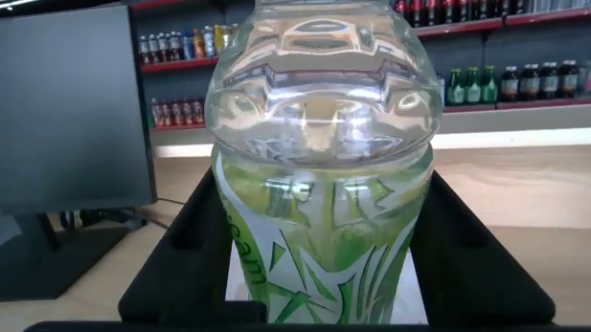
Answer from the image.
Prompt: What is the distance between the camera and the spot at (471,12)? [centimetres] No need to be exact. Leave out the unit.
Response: 152

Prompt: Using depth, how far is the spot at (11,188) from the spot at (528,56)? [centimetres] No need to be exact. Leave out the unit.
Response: 210

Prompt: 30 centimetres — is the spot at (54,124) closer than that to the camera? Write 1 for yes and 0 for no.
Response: 0

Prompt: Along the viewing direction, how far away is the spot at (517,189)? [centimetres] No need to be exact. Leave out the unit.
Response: 47

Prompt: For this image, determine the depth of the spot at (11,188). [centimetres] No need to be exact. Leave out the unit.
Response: 47

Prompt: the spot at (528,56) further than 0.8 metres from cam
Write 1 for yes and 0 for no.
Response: 1

